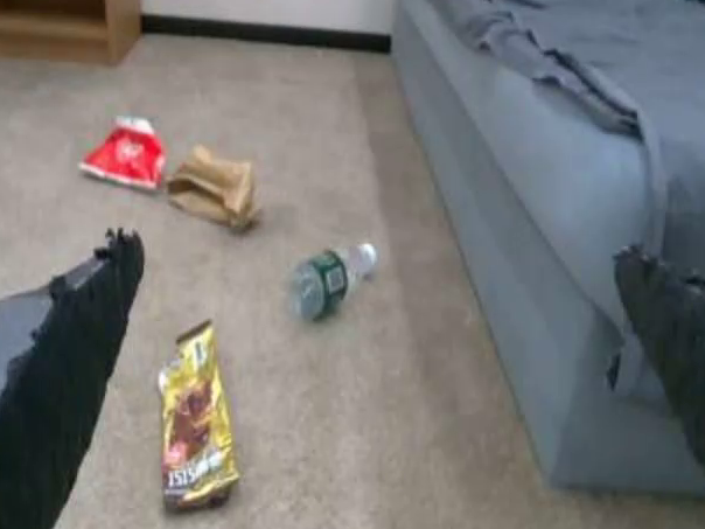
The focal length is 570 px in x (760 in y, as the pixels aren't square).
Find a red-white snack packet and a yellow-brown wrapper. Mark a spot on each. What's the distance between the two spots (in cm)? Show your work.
Red-white snack packet: at (128, 158), depth ≈ 105.0 cm
Yellow-brown wrapper: at (199, 458), depth ≈ 59.7 cm
Offset across the image ≈ 37.8 cm
Depth offset = 105.0 - 59.7 = 45.3 cm
Total distance = sqrt(offset across the image^2 + depth offset^2) = sqrt(37.8^2 + 45.3^2) = 59.0 cm
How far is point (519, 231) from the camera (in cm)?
69.0
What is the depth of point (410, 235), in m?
1.01
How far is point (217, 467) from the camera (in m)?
0.58
